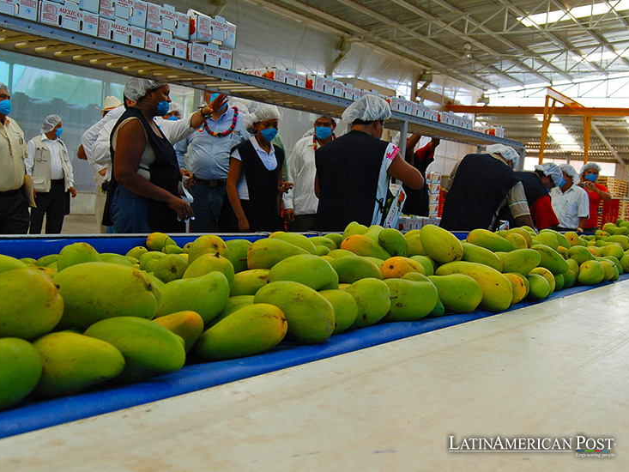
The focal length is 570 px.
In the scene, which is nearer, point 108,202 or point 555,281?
point 555,281

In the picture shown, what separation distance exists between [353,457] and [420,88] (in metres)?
17.6

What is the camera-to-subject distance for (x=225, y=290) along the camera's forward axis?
1045mm

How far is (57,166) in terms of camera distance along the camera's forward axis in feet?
19.2

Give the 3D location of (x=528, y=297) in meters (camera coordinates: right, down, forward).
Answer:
(0.68, 0.20, 1.80)

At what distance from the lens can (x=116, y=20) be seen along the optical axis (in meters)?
2.95

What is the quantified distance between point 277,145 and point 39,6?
1.76m

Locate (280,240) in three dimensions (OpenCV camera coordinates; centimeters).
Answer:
(-8, 1, 137)

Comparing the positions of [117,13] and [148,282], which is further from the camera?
[117,13]

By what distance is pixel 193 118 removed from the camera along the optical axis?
11.7 feet

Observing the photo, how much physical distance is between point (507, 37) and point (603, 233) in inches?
532

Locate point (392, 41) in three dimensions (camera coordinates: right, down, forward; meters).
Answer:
(2.04, -5.08, 14.74)

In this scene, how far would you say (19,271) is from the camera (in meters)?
0.78

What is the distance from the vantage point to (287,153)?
11.8 meters

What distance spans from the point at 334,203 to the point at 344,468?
2.66m

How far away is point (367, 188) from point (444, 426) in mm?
2462

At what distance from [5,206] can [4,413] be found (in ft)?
11.3

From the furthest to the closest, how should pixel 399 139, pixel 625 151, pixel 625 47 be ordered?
pixel 625 151, pixel 625 47, pixel 399 139

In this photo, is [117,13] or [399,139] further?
[399,139]

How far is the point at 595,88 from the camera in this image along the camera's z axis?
19.0 meters

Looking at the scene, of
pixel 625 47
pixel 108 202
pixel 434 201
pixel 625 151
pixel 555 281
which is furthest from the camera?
pixel 625 151

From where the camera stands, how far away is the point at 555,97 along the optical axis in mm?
14243

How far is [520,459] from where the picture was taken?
2.16 feet
